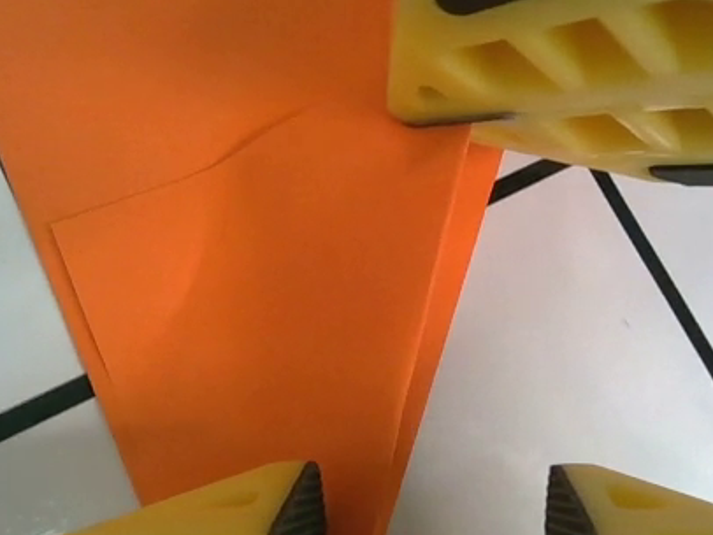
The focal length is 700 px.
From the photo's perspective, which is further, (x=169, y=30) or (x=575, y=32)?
(x=169, y=30)

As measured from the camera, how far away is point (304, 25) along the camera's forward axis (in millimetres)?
131

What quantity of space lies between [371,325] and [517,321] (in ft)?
0.106

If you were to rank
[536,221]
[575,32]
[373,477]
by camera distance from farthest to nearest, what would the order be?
1. [536,221]
2. [373,477]
3. [575,32]

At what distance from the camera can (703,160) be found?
81 millimetres

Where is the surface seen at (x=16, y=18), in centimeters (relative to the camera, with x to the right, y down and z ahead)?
(-5.8, -4.3, 12.3)

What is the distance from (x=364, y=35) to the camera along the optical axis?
0.432ft

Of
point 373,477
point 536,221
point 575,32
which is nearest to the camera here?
point 575,32

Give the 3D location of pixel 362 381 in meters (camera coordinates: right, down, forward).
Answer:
(0.001, 0.018, 0.112)

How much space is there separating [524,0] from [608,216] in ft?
0.292

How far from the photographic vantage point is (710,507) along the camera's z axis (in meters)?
0.073

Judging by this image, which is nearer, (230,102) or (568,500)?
(568,500)

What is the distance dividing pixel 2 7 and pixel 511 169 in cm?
9.6

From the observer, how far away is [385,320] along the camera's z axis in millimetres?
112

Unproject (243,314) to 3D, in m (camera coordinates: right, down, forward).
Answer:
(-0.018, 0.008, 0.116)

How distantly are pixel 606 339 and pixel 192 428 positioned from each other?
0.254ft

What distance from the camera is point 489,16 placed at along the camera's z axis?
0.064 m

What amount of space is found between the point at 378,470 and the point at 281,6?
3.39 inches

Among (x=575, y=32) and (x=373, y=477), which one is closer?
(x=575, y=32)

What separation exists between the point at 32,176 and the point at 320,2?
0.197 feet

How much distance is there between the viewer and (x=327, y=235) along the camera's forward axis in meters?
0.115

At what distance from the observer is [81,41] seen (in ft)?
0.406

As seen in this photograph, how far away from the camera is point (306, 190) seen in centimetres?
11.7
